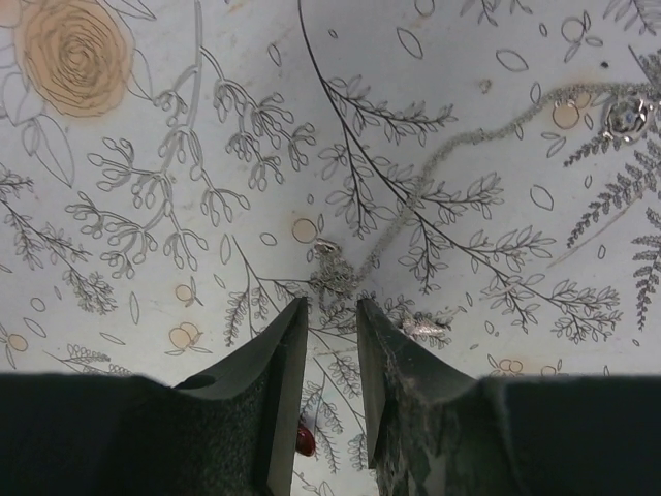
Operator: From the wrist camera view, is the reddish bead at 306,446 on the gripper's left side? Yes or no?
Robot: Yes.
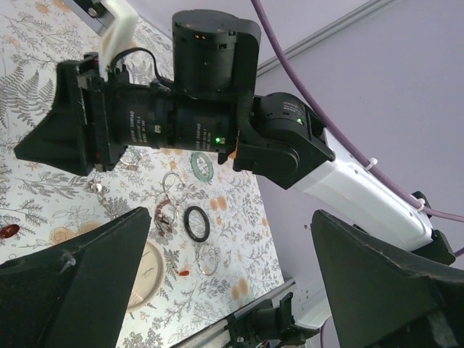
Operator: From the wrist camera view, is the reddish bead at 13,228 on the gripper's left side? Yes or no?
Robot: Yes.
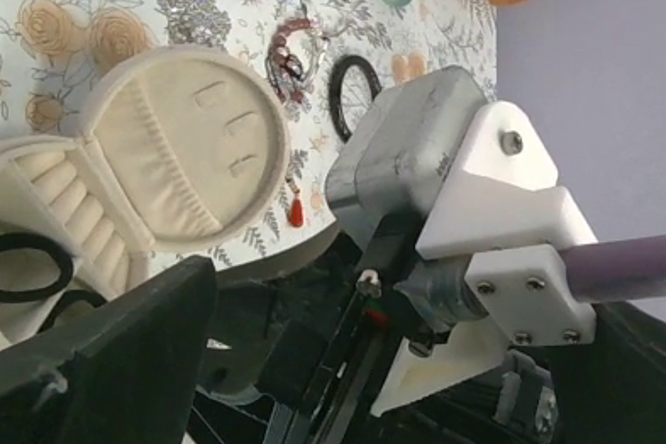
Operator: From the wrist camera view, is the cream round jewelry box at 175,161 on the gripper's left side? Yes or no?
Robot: Yes.
